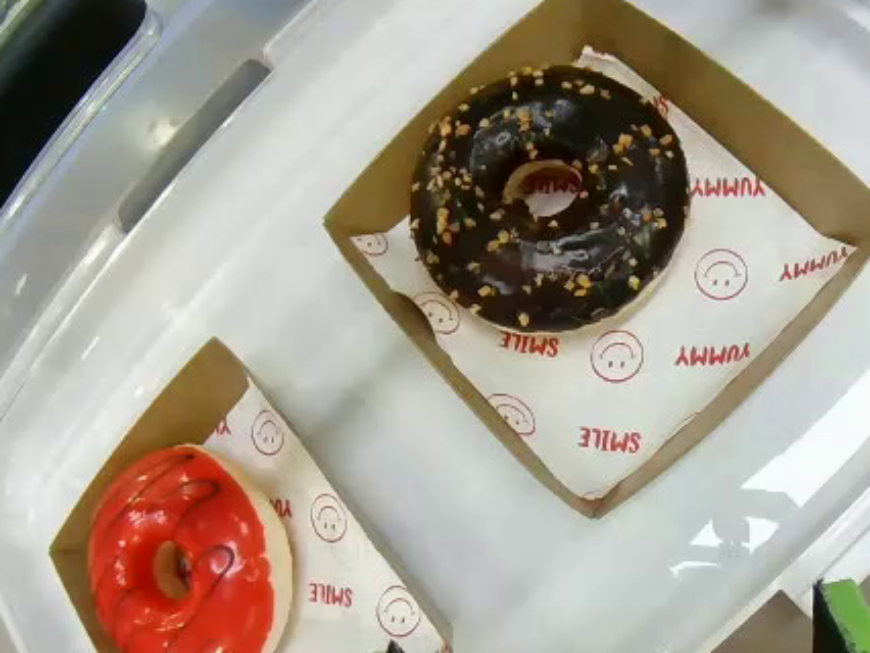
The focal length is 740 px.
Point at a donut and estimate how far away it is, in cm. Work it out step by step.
Location: (534, 274)
Opposite edges: (428, 139), (669, 259)
Apparent size = √((669 - 428)² + (259 - 139)²) = 269 px
True size ≈ 8.8 cm
Depth = focal length · true size / apparent size = 740 · 8.8 / 269 = 24.2 cm
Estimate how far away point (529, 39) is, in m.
0.238
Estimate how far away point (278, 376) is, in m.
0.275
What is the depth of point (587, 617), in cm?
23.1
